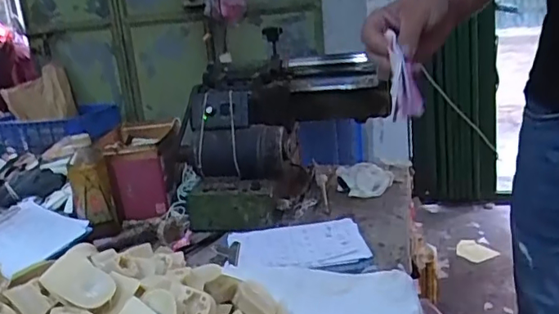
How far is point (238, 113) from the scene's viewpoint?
899 mm

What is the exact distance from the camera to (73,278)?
0.500m

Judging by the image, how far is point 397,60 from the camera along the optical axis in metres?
0.668

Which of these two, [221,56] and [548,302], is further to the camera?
[221,56]

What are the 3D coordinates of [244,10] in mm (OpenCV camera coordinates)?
(-130, -551, 2050)

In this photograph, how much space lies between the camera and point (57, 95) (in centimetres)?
267.2

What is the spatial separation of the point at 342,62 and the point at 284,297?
0.400 meters

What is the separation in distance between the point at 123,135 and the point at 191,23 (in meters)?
1.281

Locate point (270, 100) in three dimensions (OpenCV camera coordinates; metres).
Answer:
(-0.015, -0.101, 0.975)

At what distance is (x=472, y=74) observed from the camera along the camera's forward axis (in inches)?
102.55

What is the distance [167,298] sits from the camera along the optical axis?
49.6 centimetres

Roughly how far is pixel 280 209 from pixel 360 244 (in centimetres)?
16.7

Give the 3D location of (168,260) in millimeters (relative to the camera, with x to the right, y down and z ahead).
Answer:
(-145, 136, 717)

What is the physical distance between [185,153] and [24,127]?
192.1 centimetres

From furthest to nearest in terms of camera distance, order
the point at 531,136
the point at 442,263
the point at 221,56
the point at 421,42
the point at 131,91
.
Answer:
the point at 131,91
the point at 221,56
the point at 442,263
the point at 531,136
the point at 421,42

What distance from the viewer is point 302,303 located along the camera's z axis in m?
0.671

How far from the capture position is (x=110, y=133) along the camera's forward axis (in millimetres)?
1135

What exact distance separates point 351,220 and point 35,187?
60.6cm

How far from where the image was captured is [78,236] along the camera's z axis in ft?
2.905

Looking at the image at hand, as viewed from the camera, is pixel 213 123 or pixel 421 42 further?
pixel 213 123

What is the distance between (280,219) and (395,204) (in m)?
0.207

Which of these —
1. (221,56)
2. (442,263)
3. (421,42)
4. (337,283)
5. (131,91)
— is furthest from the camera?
(131,91)
